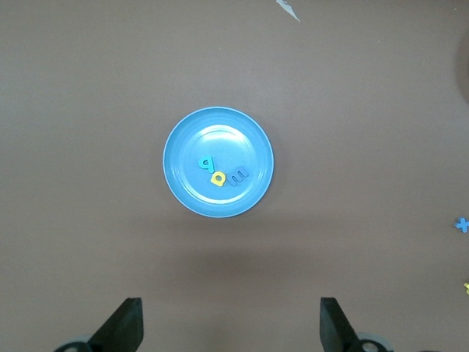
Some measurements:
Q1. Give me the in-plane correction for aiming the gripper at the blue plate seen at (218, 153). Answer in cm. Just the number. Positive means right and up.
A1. -5.0, 9.5

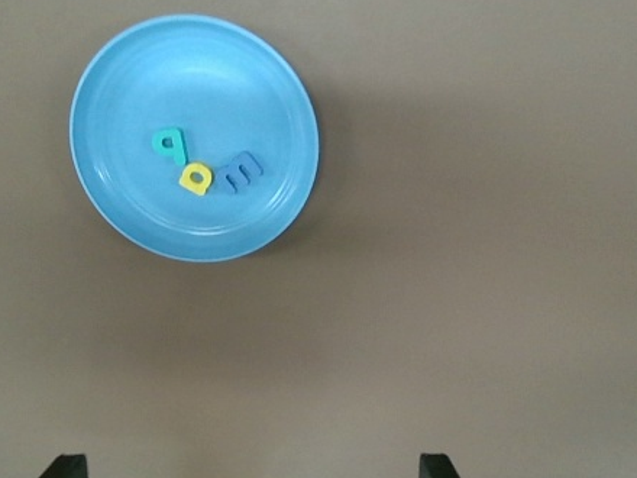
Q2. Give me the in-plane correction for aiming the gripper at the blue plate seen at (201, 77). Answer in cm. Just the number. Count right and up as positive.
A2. -6.0, 17.6

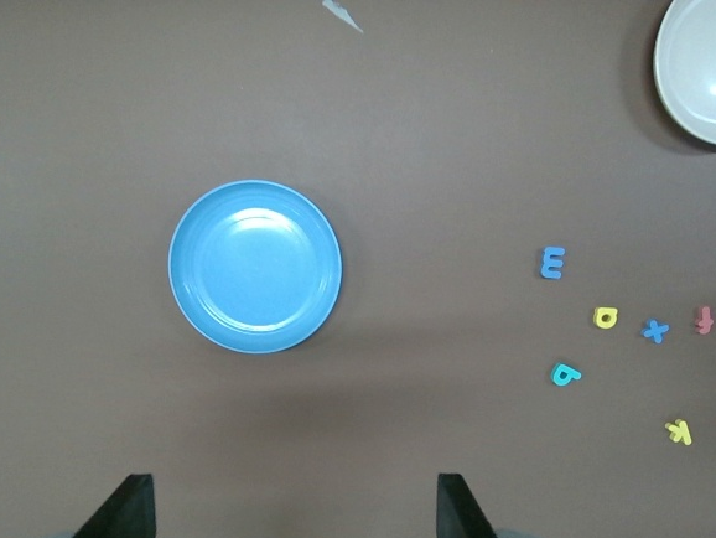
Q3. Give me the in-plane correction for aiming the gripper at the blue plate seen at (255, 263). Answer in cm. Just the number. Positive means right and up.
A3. -7.4, 7.3

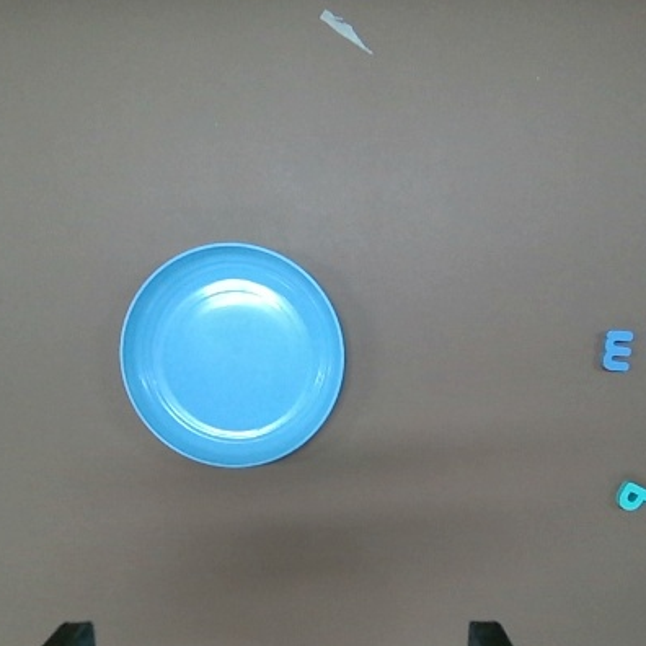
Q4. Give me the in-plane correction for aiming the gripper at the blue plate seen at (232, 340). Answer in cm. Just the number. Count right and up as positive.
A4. -7.2, 7.8

